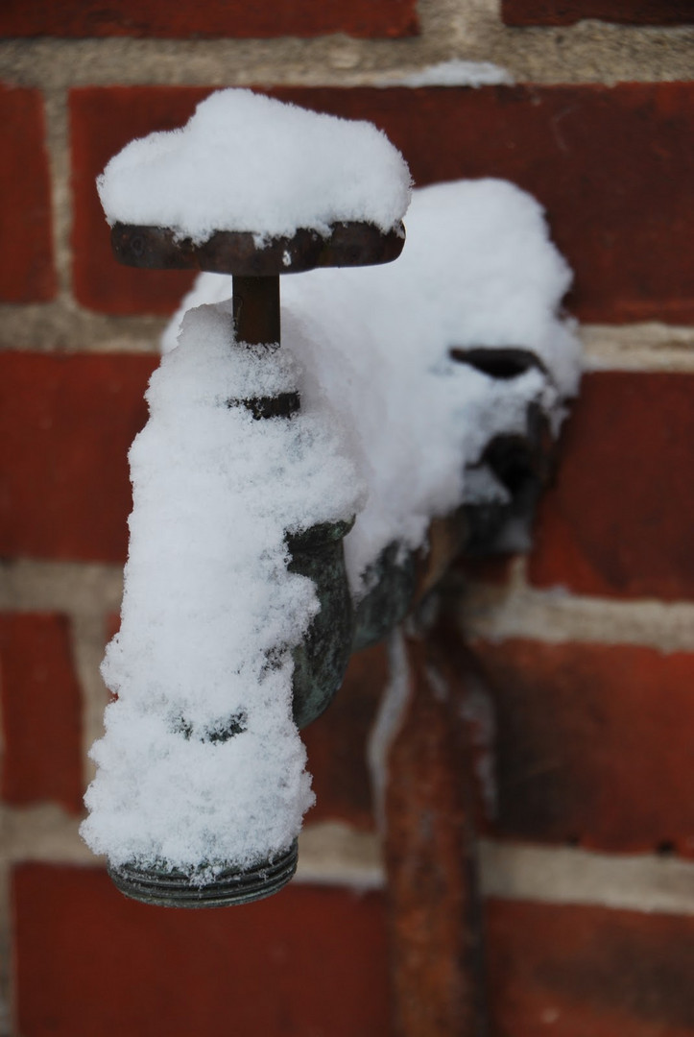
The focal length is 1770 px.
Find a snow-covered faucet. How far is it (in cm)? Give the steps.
Pixel: (300, 464)
Endpoints: (182, 905), (382, 133)
Apparent size = sqrt((382 - 182)^2 + (905 - 133)^2) = 797 px
Actual size ≈ 14.8 cm
Depth = focal length * actual size / apparent size = 1770 * 14.8 / 797 = 32.9 cm
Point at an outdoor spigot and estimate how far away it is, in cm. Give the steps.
Pixel: (300, 544)
Endpoints: (254, 897), (275, 238)
Apparent size = sqrt((275 - 254)^2 + (897 - 238)^2) = 659 px
Actual size ≈ 11.9 cm
Depth = focal length * actual size / apparent size = 1770 * 11.9 / 659 = 32.0 cm
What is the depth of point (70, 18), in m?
0.469
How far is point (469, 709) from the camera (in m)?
0.484
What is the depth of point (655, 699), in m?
0.475
